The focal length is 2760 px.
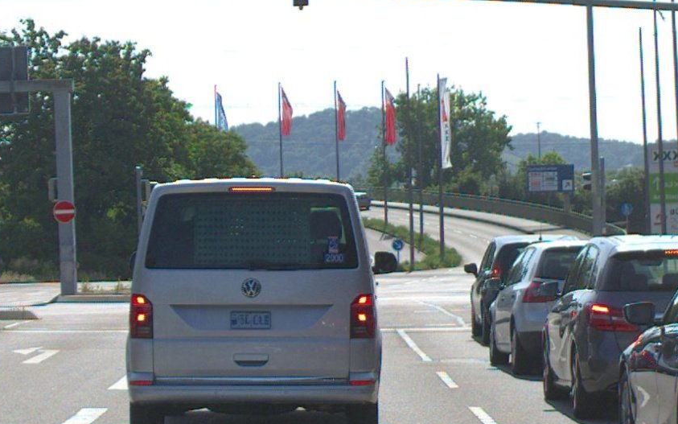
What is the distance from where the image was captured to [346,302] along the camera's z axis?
770 inches

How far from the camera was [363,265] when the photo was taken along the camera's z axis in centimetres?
1961

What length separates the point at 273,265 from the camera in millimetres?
19516

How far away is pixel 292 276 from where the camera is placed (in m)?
19.5

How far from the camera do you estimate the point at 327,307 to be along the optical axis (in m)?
19.6

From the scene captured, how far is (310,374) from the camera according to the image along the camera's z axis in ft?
64.0

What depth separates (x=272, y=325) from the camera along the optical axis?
773 inches
